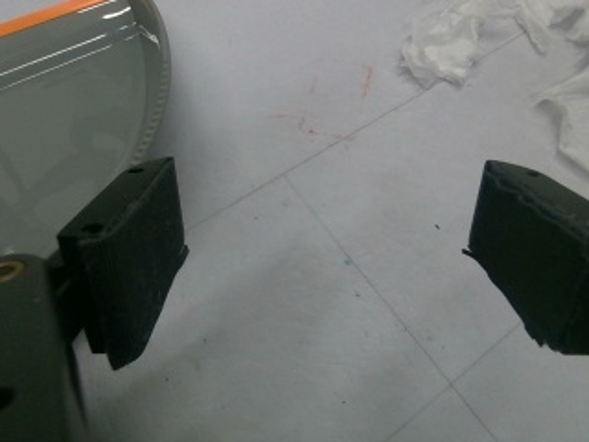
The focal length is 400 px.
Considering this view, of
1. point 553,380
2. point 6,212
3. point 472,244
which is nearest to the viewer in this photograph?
point 472,244

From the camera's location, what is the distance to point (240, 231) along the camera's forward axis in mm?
143

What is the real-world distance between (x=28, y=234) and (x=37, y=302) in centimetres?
9.4

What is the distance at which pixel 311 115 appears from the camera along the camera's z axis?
165mm

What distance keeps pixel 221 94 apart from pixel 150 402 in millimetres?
120

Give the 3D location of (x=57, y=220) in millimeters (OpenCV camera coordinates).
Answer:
(-85, 0, 144)

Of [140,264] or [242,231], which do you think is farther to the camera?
[242,231]

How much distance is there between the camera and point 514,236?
0.087m

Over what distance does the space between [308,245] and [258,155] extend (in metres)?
0.042

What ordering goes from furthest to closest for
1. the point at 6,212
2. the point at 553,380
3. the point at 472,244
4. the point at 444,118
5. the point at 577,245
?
the point at 444,118, the point at 6,212, the point at 553,380, the point at 472,244, the point at 577,245

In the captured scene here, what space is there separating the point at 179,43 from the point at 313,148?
8.4cm

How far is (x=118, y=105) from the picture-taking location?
16.6 centimetres

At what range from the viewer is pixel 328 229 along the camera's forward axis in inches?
5.66

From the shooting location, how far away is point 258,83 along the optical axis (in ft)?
0.567

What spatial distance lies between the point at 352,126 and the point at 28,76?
0.140m

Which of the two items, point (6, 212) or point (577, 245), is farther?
point (6, 212)

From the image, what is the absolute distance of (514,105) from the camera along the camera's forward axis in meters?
0.167

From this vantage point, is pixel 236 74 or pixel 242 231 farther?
pixel 236 74

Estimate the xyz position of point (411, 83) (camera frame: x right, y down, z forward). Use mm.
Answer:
(51, -60, 173)

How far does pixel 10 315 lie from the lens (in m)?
0.061

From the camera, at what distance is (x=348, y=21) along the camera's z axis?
0.622 feet

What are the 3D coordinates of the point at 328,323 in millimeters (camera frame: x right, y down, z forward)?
(11, 33, 129)
